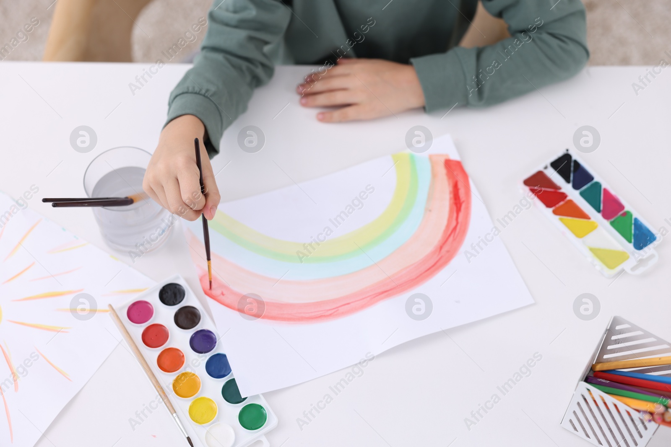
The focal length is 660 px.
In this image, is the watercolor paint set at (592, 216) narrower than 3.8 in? yep
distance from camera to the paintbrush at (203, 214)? roughly 24.4 in
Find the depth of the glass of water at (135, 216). roughly 24.4 in
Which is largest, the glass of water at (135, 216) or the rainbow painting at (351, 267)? the rainbow painting
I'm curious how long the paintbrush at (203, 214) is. roughly 5.5 in
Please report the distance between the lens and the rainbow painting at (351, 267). roughly 25.2 in
